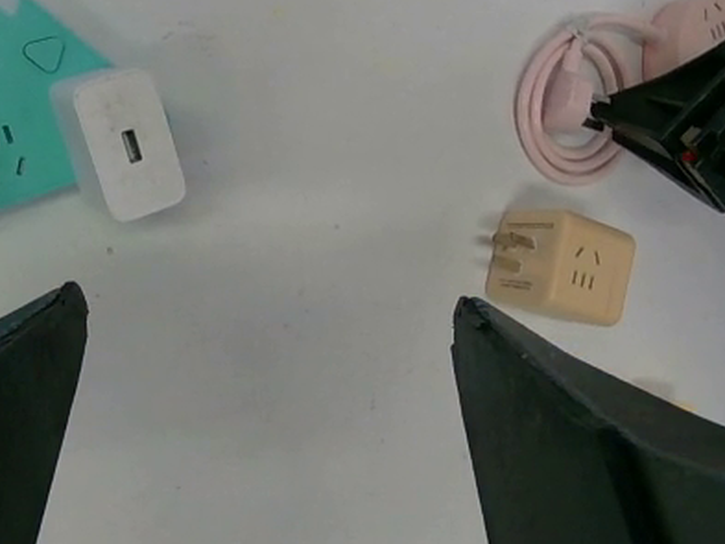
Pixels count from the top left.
the tan cube adapter grip opening: 3 inches.
the white charger range from camera: 10 inches.
